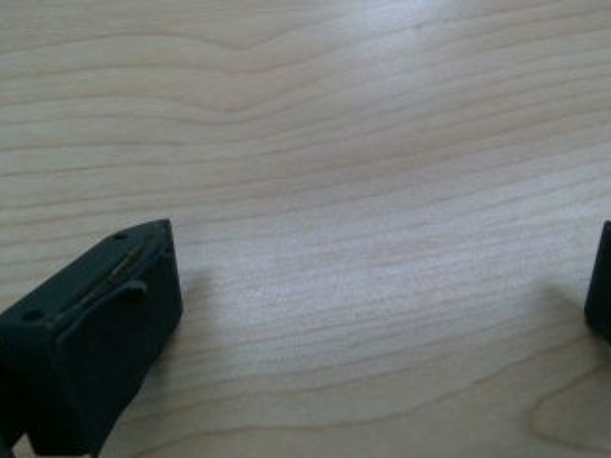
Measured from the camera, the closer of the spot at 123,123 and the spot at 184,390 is the spot at 184,390.
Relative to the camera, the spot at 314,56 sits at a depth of 13 centimeters.
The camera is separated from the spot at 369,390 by 9 centimeters.
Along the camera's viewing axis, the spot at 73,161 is 12 centimeters out.
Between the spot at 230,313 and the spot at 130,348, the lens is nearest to the spot at 130,348.
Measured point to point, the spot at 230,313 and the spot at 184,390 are 2 centimeters apart.
